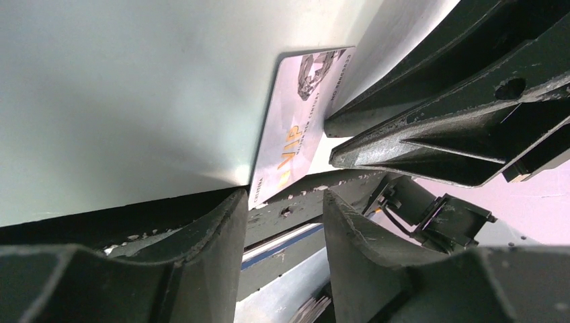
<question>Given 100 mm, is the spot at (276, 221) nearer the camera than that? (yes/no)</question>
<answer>no</answer>
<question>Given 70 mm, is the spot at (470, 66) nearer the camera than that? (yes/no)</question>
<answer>no</answer>
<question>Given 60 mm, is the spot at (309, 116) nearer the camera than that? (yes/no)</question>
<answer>no</answer>
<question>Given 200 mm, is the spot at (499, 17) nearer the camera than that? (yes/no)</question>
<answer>yes</answer>
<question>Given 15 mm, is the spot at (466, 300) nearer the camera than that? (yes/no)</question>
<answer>no</answer>
